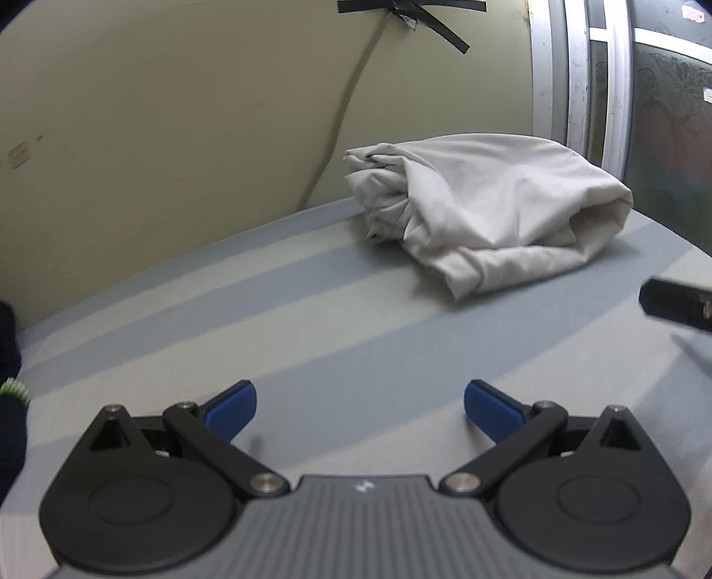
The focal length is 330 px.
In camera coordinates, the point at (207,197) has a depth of 16 inches.
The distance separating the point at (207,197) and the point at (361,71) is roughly 11 inches.
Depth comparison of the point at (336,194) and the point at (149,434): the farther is the point at (336,194).
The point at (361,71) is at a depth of 15 inches.
